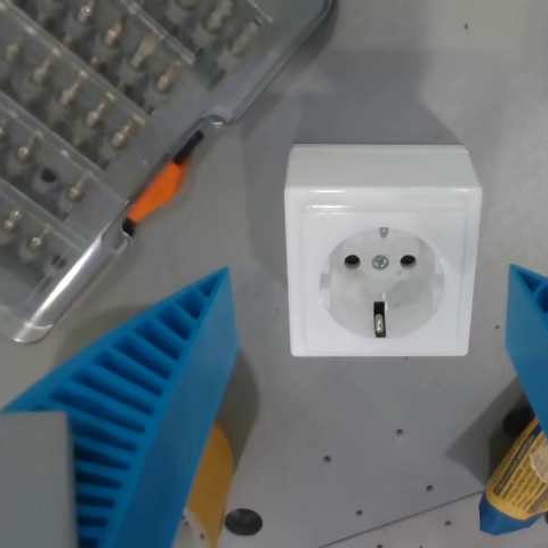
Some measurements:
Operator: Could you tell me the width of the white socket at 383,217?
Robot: About 6.1 centimeters across.
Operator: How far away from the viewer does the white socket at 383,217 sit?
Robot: 21.3 centimeters.
